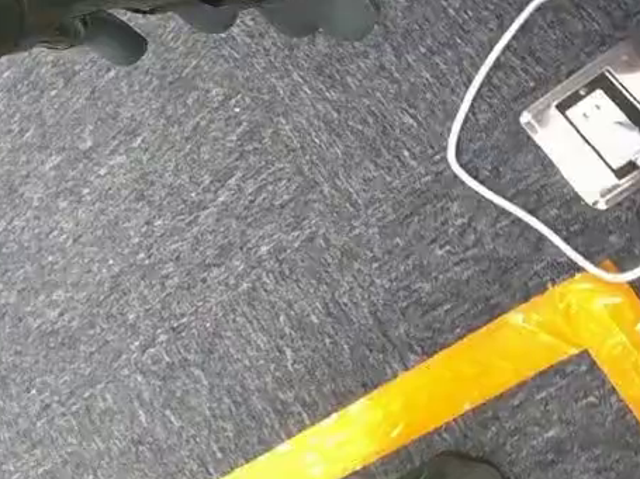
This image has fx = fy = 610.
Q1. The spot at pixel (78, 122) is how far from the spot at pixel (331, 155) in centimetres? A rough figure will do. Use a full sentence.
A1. Measured point to point, the spot at pixel (331, 155) and the spot at pixel (78, 122) are 34 cm apart.

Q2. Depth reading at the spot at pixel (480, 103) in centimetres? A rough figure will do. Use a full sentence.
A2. The spot at pixel (480, 103) has a depth from the camera of 61 cm.

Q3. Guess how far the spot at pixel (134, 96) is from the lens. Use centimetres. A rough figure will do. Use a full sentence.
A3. From where the picture was taken, the spot at pixel (134, 96) is about 72 cm away.

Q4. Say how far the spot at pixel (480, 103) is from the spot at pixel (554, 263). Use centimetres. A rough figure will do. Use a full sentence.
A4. A straight line from the spot at pixel (480, 103) to the spot at pixel (554, 263) would be 17 cm long.

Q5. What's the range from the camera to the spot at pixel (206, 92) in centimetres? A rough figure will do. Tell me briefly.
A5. The depth of the spot at pixel (206, 92) is 70 cm.

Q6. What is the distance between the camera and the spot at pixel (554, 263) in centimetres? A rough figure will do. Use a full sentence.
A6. The camera is separated from the spot at pixel (554, 263) by 59 cm.

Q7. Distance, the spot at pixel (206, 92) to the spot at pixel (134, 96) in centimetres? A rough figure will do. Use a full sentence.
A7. distance from the spot at pixel (206, 92) to the spot at pixel (134, 96) is roughly 10 cm

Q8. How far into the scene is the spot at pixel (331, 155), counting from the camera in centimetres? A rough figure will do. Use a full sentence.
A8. The spot at pixel (331, 155) lies at roughly 65 cm from the camera.

